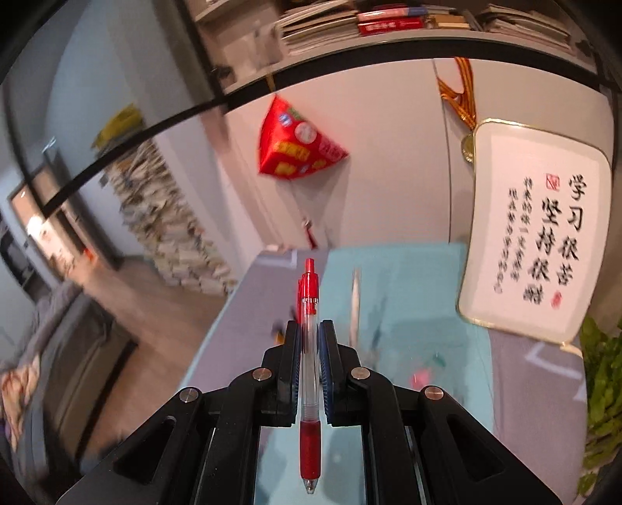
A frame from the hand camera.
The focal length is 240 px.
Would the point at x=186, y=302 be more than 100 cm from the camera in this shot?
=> Yes.
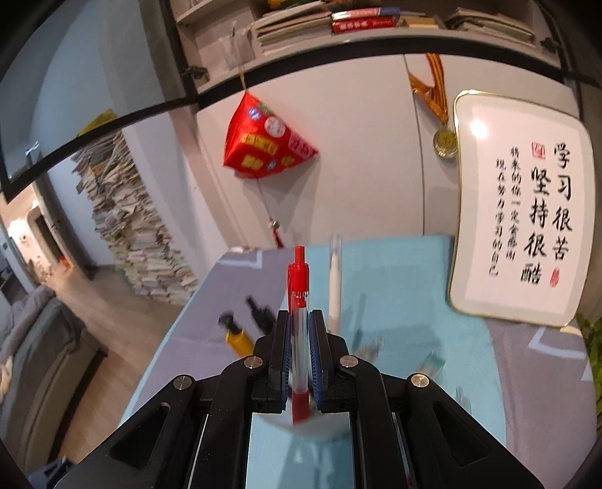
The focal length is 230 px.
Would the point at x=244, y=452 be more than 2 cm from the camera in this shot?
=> Yes.
